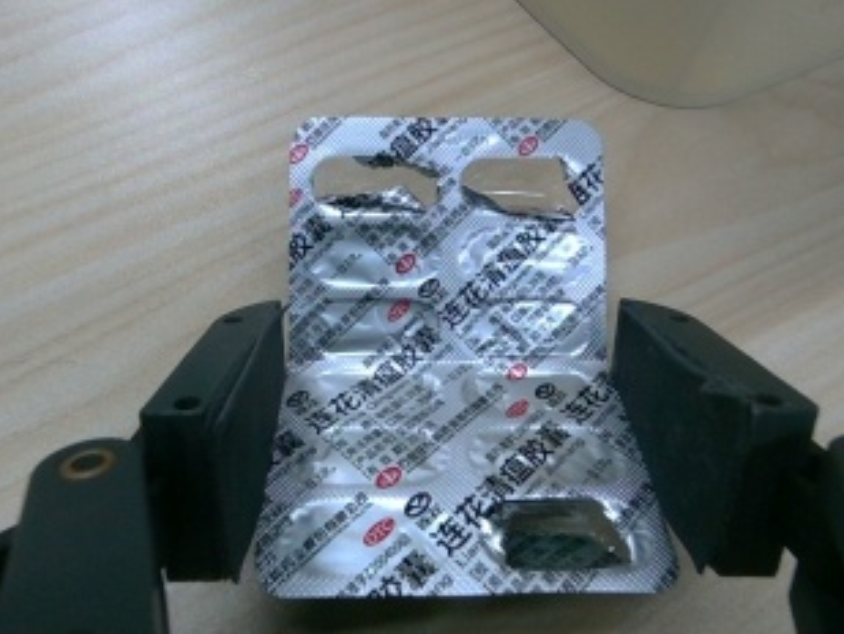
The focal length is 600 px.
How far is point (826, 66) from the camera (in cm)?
15.3
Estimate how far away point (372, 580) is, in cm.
7.6
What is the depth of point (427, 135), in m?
0.099
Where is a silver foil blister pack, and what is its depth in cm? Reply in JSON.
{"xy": [457, 482], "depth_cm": 8.2}
